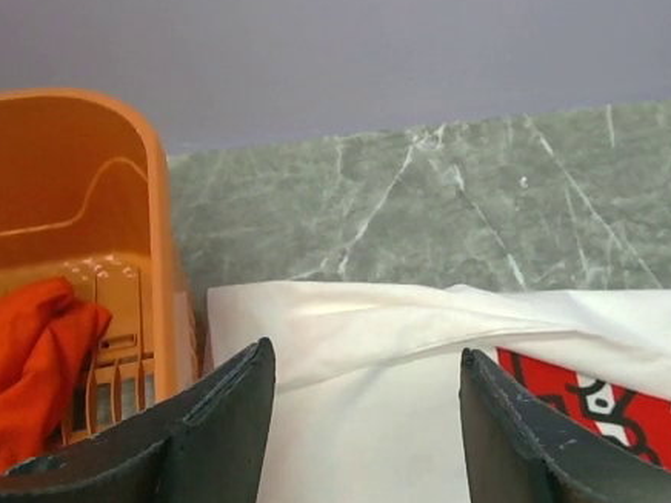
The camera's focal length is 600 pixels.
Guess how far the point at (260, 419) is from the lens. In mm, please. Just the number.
137
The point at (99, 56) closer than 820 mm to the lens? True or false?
True
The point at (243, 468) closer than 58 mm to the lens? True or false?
False
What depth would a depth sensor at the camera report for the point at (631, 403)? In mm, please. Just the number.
412
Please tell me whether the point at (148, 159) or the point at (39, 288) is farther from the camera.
point at (39, 288)
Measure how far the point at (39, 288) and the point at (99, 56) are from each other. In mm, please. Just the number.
202
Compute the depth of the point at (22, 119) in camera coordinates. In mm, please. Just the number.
380
